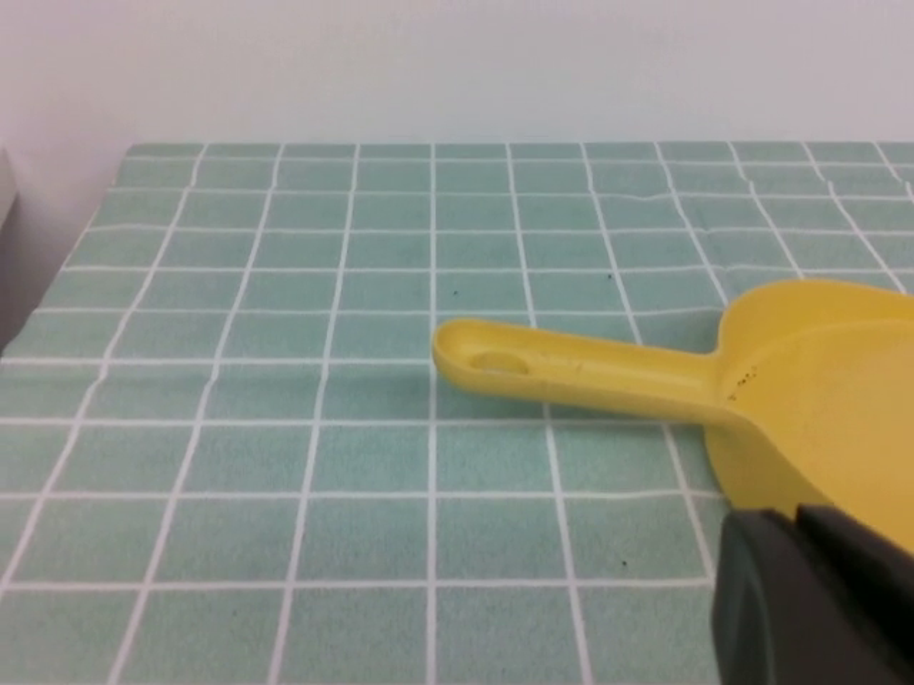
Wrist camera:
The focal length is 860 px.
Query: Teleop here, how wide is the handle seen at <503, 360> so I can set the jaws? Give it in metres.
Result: Approximately 0.027 m
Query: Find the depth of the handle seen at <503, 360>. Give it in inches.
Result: Approximately 12.6 in
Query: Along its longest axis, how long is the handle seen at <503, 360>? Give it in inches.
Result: Approximately 4.3 in
